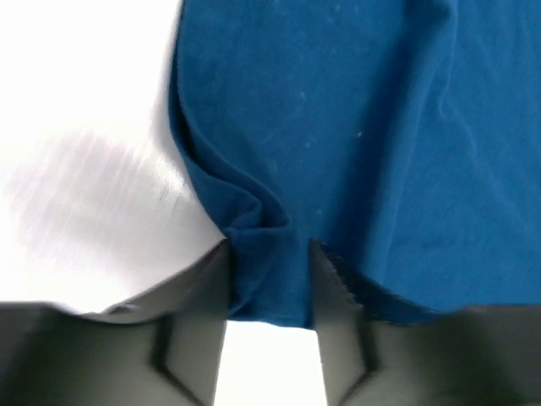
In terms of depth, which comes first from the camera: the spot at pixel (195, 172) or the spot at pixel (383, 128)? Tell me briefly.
It looks like the spot at pixel (195, 172) is nearer.

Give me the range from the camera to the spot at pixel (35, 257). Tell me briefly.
I'd estimate 5.2 inches.

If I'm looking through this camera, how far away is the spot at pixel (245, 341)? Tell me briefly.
I'd estimate 6.4 inches.

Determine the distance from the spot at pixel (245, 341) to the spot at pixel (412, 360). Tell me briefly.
Approximately 5.2 inches.

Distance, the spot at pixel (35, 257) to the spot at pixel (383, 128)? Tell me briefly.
I get 6.6 inches.

